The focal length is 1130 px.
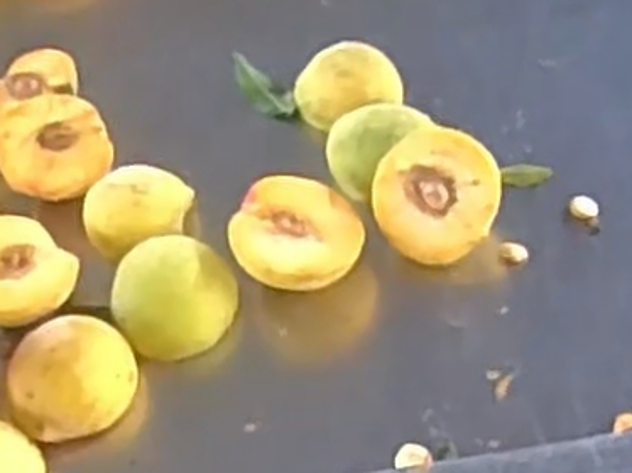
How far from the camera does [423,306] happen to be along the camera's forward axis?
0.538 meters

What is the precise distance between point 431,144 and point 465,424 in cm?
13.6

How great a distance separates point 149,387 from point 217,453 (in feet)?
0.174

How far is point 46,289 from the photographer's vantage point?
551 mm

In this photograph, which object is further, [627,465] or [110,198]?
[110,198]

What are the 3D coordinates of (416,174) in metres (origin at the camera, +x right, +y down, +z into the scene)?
(0.048, -0.029, 0.537)

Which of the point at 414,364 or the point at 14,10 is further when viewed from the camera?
the point at 14,10

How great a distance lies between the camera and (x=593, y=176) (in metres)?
0.565

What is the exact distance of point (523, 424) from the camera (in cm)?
48.0

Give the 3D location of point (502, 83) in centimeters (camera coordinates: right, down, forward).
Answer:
(10.4, -8.5, 62.3)

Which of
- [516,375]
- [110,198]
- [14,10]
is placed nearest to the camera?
[516,375]

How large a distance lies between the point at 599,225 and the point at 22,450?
11.34 inches

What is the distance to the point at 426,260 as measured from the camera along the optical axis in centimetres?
53.9

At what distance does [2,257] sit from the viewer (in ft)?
1.825

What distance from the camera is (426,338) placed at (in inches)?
20.65

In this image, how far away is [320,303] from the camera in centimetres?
55.6

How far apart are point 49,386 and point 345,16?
0.986 ft

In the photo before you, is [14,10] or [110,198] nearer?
[110,198]

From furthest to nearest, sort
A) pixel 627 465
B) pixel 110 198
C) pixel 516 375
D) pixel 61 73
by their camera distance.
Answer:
1. pixel 61 73
2. pixel 110 198
3. pixel 516 375
4. pixel 627 465

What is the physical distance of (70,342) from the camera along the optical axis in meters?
0.509

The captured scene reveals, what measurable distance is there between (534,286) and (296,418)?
12.9cm

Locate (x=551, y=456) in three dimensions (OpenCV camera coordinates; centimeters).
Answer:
(8.8, 8.2, 41.1)

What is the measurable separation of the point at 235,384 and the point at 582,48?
0.907 ft
